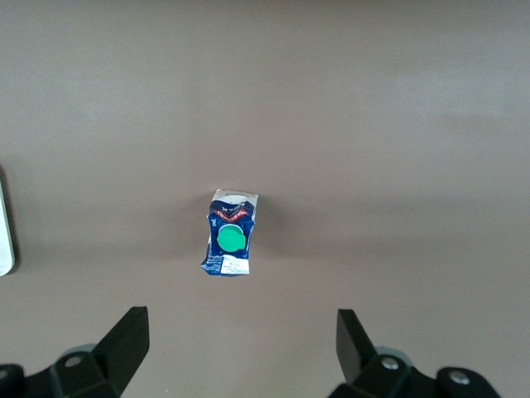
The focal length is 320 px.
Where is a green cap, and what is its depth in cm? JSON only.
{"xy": [230, 240], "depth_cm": 39.6}
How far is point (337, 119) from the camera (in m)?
0.557
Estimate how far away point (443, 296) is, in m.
0.629
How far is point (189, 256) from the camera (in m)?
0.601
